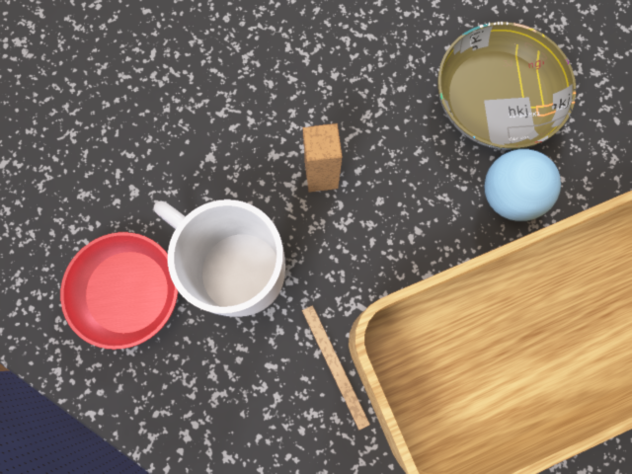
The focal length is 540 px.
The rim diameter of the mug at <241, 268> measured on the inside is 70mm.
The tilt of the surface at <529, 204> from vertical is 39°.
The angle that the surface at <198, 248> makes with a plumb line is 3°.
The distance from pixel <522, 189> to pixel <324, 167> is 149mm.
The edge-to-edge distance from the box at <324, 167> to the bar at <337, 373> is 96mm.
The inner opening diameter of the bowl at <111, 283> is 86mm.
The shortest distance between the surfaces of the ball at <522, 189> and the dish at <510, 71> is 4mm.
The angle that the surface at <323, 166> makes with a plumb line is 0°.
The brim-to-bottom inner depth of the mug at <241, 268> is 78mm.
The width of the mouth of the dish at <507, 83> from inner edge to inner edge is 110mm.
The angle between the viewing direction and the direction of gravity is 12°.
